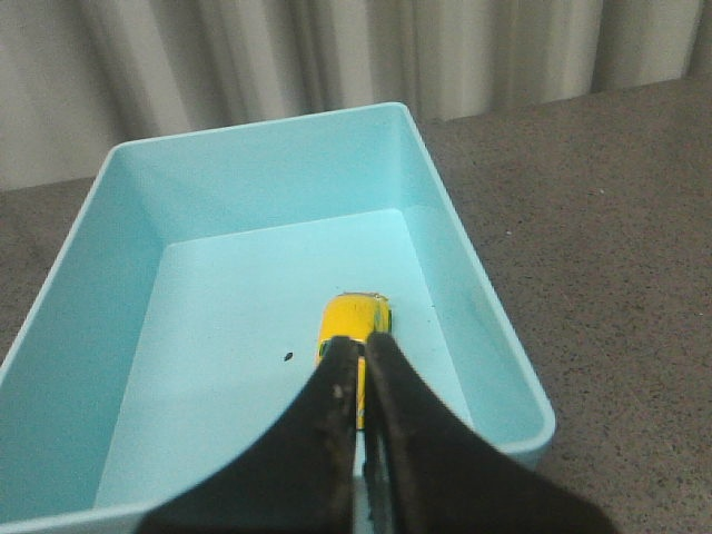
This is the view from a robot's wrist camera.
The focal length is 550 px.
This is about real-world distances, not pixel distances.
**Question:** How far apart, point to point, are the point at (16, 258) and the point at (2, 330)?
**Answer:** 0.102 m

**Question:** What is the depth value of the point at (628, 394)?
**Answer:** 0.342 m

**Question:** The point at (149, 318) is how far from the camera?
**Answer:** 0.428 m

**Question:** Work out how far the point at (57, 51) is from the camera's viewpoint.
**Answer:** 0.537 m

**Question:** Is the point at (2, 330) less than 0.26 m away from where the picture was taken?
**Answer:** No

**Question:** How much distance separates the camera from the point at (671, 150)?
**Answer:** 0.559 m

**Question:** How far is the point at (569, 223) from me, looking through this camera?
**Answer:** 0.483 m

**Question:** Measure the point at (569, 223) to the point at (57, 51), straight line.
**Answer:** 0.508 m

